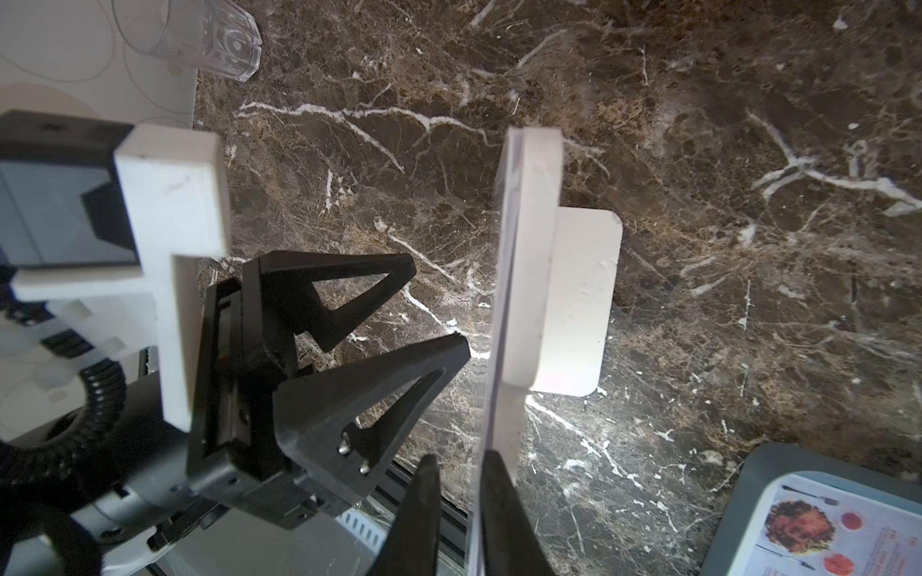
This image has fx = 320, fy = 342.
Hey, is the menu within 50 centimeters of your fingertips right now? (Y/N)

Y.

